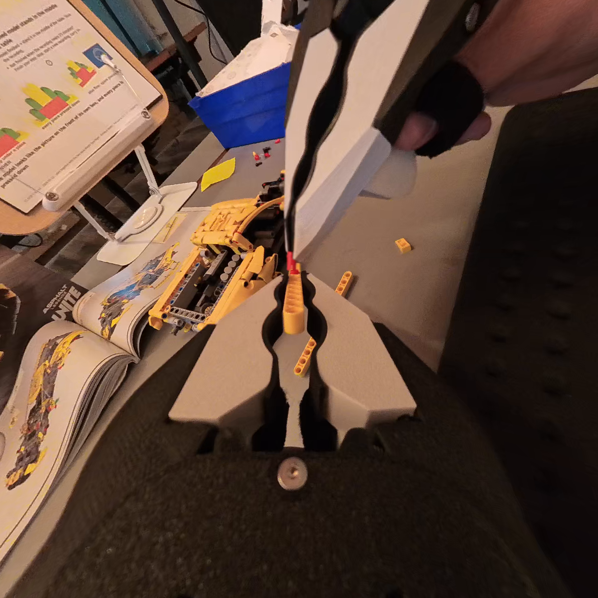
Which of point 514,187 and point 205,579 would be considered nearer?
point 205,579

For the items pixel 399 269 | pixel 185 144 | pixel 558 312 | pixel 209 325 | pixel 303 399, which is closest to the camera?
pixel 209 325

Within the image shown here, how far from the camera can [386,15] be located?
0.296 feet

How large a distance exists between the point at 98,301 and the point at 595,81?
0.618 metres

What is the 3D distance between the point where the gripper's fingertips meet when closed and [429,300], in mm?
111

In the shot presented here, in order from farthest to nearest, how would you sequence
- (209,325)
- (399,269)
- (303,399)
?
(399,269), (303,399), (209,325)

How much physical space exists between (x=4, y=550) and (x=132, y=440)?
0.334 metres

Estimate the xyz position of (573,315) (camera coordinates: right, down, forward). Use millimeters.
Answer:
(150, 9, 137)

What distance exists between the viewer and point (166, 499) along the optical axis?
0.151ft

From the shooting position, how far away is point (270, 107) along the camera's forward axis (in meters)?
0.433

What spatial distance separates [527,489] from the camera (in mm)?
110

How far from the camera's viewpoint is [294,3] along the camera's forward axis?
624 millimetres

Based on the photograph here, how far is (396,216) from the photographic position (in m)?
0.256

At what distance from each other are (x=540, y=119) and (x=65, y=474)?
0.555 metres

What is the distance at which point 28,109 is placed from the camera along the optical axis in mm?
334

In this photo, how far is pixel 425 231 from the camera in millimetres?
231

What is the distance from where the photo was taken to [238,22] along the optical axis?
1.028 metres

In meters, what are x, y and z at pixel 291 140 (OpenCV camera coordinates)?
(-0.004, -0.080, 0.126)

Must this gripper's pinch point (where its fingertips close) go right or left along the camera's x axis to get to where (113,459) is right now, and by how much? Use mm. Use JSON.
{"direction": "left", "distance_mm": 41}

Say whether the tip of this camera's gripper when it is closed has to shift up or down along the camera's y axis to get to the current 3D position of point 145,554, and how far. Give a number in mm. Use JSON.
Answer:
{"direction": "down", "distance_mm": 55}

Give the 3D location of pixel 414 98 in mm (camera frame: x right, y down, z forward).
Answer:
(41, -71, 89)

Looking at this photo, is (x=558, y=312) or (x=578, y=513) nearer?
(x=578, y=513)

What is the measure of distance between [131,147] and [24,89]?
12.3 centimetres

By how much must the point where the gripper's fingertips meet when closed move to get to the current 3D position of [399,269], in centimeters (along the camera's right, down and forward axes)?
(8.8, -1.2, 6.8)

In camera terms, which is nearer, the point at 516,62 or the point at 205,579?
the point at 205,579

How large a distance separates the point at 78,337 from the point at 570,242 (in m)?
0.485

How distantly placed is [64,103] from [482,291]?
0.561 meters
